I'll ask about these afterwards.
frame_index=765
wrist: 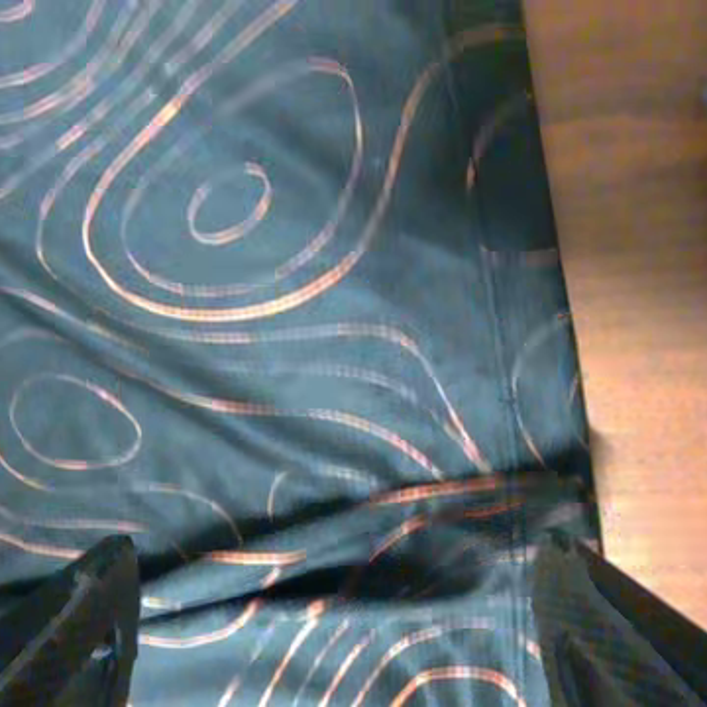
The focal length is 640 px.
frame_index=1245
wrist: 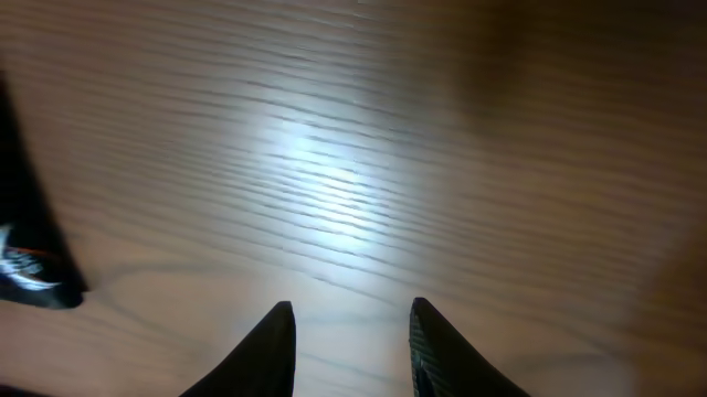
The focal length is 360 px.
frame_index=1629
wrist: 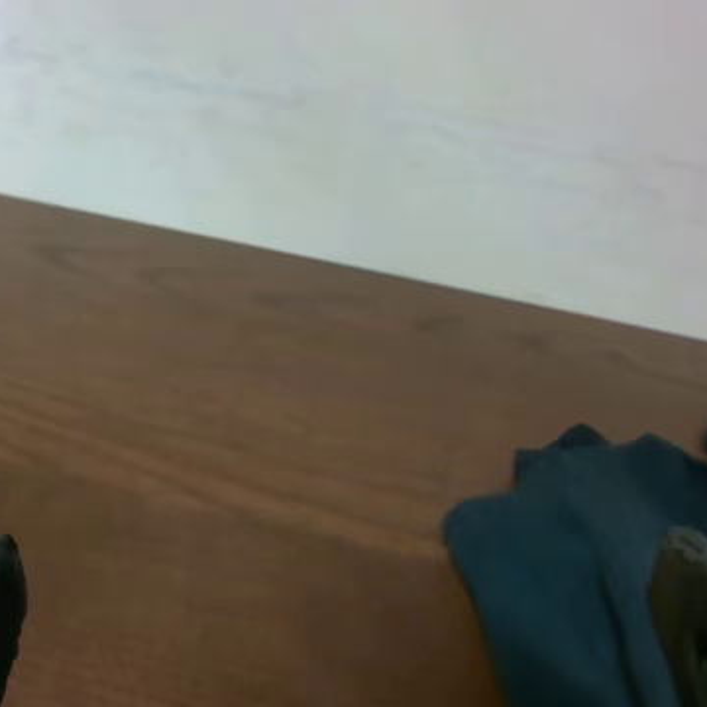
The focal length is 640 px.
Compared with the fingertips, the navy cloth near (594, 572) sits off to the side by 109 mm right.
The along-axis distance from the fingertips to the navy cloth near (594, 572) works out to 133 mm.
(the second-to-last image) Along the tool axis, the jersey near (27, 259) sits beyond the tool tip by 80 mm.
